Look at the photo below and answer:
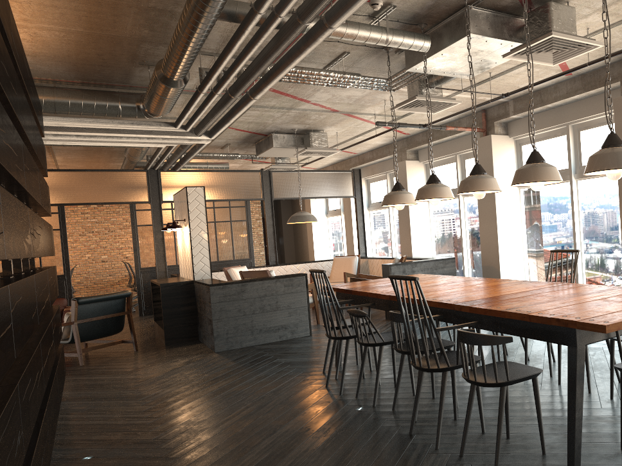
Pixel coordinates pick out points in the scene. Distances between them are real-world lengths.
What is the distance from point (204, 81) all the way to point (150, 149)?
20.1 ft

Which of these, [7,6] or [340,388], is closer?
[7,6]

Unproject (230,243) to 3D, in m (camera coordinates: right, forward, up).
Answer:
(-1.61, 12.42, -0.23)

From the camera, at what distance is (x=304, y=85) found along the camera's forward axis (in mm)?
6649

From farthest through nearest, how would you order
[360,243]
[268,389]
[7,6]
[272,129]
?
[360,243], [272,129], [268,389], [7,6]

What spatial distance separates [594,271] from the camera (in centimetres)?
656

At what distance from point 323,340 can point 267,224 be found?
5.00 m

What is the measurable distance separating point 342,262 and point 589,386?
7.12 metres

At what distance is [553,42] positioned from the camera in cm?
390

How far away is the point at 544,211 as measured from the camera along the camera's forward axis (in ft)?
24.4

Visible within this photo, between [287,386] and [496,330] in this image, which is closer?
[496,330]

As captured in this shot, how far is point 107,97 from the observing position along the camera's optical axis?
6.56 metres

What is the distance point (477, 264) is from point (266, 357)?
4.43 m

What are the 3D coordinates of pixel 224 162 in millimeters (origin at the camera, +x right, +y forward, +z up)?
(-1673, 12104, 1449)

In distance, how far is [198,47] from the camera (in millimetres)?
4499

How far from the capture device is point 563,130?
22.9 ft

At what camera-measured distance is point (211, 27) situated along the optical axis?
13.6 feet

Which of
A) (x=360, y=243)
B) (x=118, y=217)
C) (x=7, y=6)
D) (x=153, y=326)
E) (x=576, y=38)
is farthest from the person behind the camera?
(x=118, y=217)

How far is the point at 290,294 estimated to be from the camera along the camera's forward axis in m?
7.32

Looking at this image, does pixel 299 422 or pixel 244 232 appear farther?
pixel 244 232

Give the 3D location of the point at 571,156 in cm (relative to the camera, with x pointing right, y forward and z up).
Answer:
(350, 675, 108)

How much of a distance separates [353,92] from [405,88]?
2.17ft

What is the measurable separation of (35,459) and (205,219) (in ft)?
18.0
